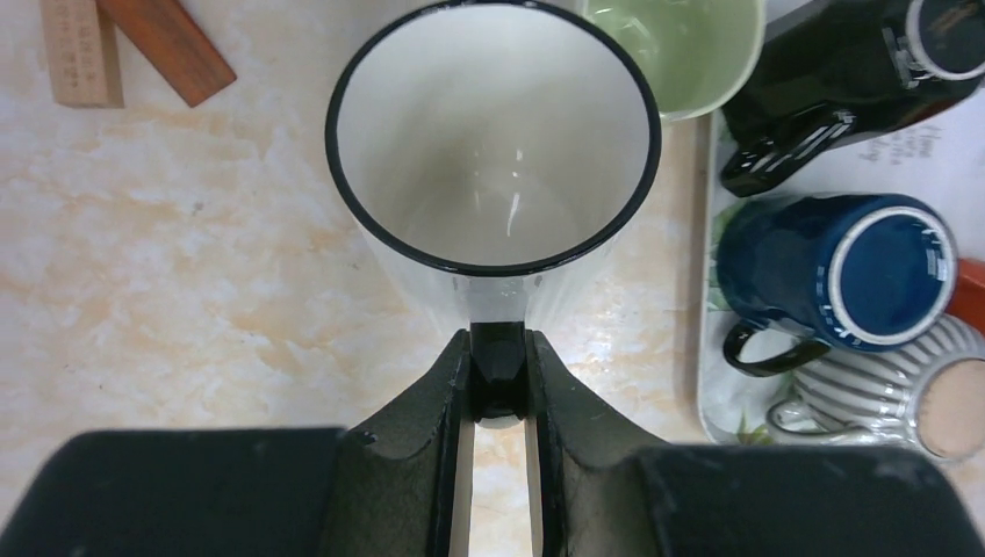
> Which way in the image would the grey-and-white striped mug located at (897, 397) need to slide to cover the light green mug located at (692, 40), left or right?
left
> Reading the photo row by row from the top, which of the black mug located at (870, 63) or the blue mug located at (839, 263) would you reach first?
the black mug
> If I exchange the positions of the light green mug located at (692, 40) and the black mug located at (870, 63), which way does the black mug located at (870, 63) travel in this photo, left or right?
left
